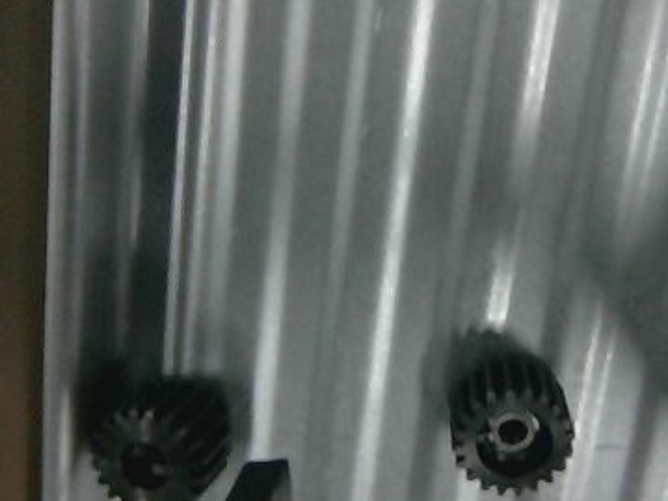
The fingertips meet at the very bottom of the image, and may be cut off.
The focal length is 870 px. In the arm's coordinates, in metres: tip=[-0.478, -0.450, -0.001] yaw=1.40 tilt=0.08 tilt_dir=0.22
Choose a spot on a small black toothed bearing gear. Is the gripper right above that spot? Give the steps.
Small black toothed bearing gear: at (508, 410)
Where the gripper would land: (528, 481)
Error right in the image ≈ -0.004 m
Error up in the image ≈ 0.019 m
Image right, in the arm's axes = (cos(yaw), sin(yaw)) = (cos(1.40), sin(1.40)) = (0.170, 0.985)
Image up, in the arm's axes = (-sin(yaw), cos(yaw)) = (-0.985, 0.170)
Move = error right * image right + error up * image up = -0.004 * (0.170, 0.985) + 0.019 * (-0.985, 0.170) = (-0.019, -0.001) m
Goal = tip + move = (-0.478, -0.450) + (-0.019, -0.001) = (-0.497, -0.451) m
Distance to move = sqrt((-0.019)^2 + (-0.001)^2) = 0.019 m
Lined up (within 0.02 m)? 0.019 < 0.02, so yes
